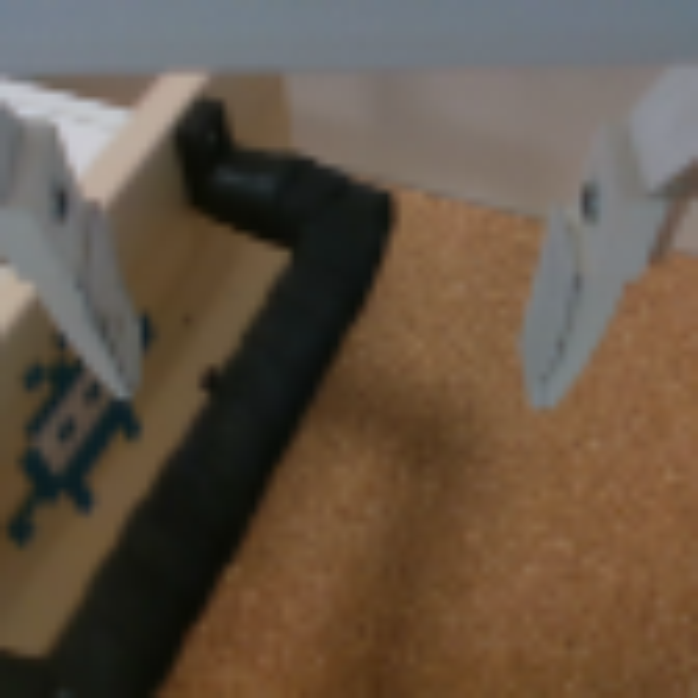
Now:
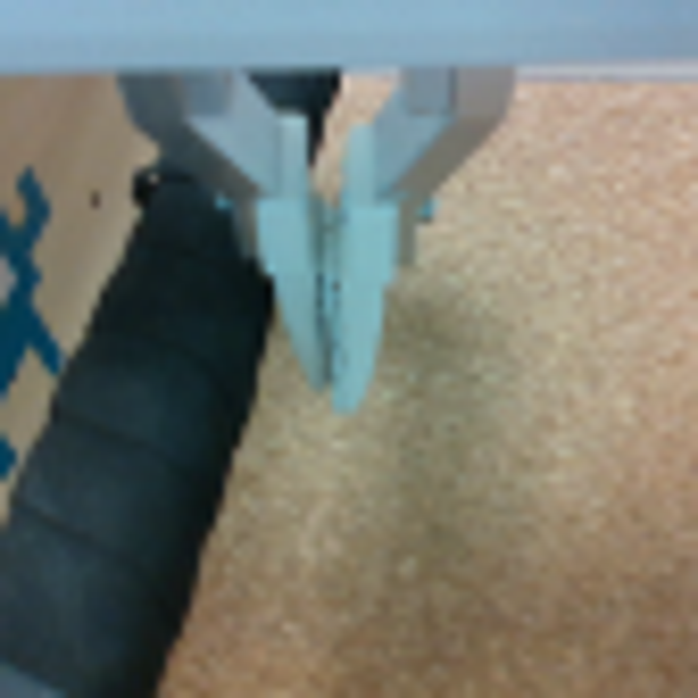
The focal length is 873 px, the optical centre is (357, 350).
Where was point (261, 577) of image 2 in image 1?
hidden
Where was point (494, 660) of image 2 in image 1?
[271, 654]
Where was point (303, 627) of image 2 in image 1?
hidden
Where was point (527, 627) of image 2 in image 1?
[302, 636]
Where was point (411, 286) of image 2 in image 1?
hidden
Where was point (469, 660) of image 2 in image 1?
[254, 650]
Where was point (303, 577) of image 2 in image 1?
hidden
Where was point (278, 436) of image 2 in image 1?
hidden
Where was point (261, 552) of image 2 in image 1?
hidden
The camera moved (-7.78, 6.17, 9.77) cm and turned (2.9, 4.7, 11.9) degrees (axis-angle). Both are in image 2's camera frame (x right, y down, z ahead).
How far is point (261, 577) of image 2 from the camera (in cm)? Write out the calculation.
In image 1: hidden, so can't triangulate
Depth by eye: about 28.4 cm
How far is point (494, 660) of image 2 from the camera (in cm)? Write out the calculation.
In image 1: (271, 654)
Lens distortion: small
Corrected for the turn = (271, 654) rotated by (-2.9, -4.7, -11.9) degrees = (267, 726)
Shift in x = 267 - 494 = -227 px
Pixels from centre = 267 - 357 = -90 px
Depth = (focal length * move right - pixels from centre * move ahead) / shift = (873 * (-7.78) - (-90) * 9.77) / (-227) = (-6791.94 - (-879.3)) / (-227) = -5912.64 / (-227) = 26.0 cm
